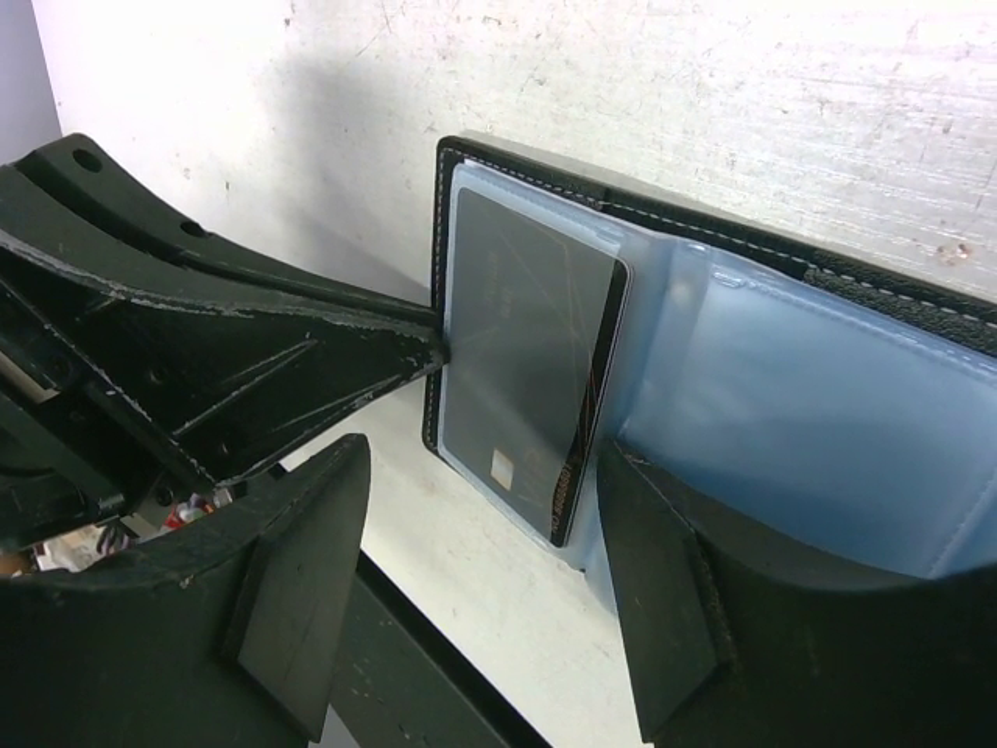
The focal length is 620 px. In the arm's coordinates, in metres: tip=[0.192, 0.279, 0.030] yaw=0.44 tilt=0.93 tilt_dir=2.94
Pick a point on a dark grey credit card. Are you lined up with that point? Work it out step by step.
Dark grey credit card: pixel (522, 352)
Where the gripper would land if lowered straight down: (539, 424)
Offset right in the image ≈ -0.006 m
Offset up in the image ≈ 0.020 m
Image right, in the arm's axes = (cos(yaw), sin(yaw)) = (cos(0.44), sin(0.44)) = (0.905, 0.426)
Image up, in the arm's axes = (-sin(yaw), cos(yaw)) = (-0.426, 0.905)
Move = offset right × image right + offset up × image up = -0.006 × (0.905, 0.426) + 0.020 × (-0.426, 0.905) = (-0.014, 0.016) m
Target = tip + move = (0.192, 0.279) + (-0.014, 0.016) = (0.178, 0.295) m
Length of the move = √((-0.014)² + 0.016²) = 0.021 m
Lined up (within 0.02 m)? 0.021 ≥ 0.02, so no
